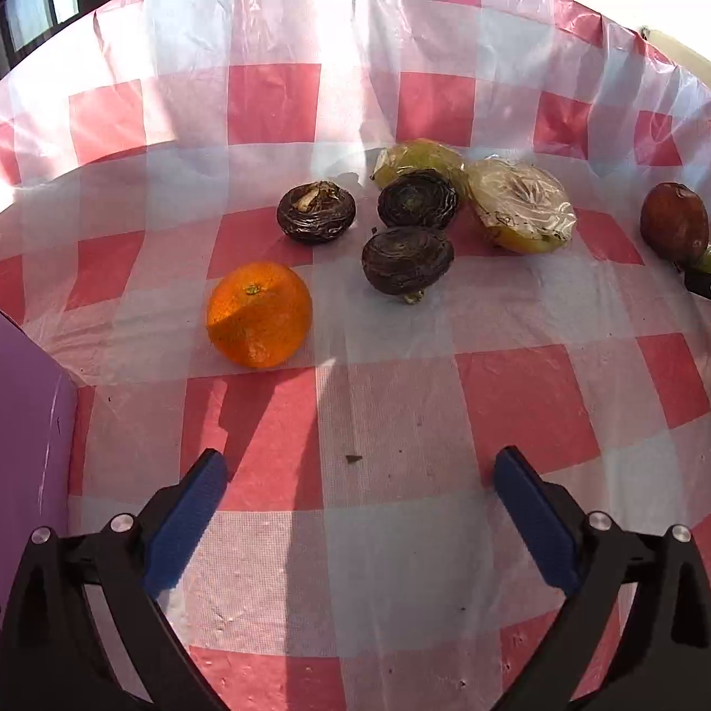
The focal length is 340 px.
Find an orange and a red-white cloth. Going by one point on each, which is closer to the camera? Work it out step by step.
Orange: at (260, 309), depth ≈ 11.1 cm
Red-white cloth: at (126, 169), depth ≈ 15.5 cm
Comparison: 11.1 < 15.5
Answer: orange
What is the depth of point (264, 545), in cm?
10.1
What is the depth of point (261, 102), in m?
0.15
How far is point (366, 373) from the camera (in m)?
0.13
